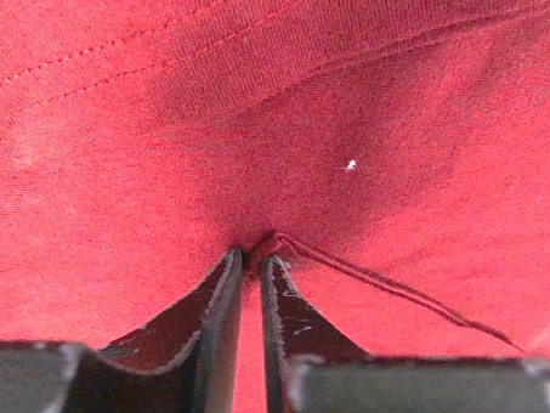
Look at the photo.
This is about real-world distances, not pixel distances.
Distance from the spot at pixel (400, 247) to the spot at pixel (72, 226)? Roughly 9.8 cm.
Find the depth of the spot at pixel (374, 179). Roughly 12.7 cm.
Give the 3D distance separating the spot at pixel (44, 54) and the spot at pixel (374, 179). Roughly 8.3 cm.
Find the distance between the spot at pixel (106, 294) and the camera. Roughly 15.5 cm.
